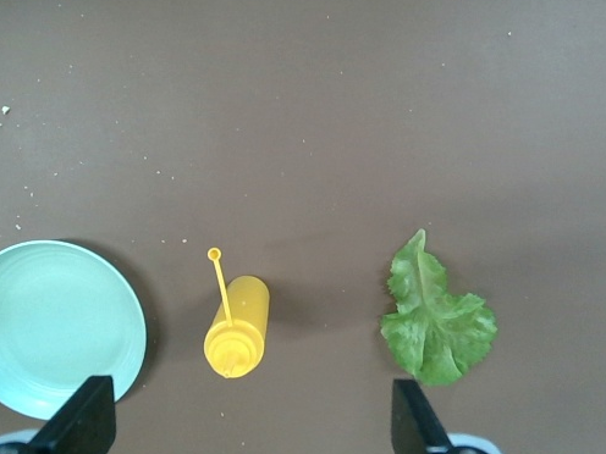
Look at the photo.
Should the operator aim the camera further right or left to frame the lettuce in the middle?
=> right
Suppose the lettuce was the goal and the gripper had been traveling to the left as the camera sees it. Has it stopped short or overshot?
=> overshot
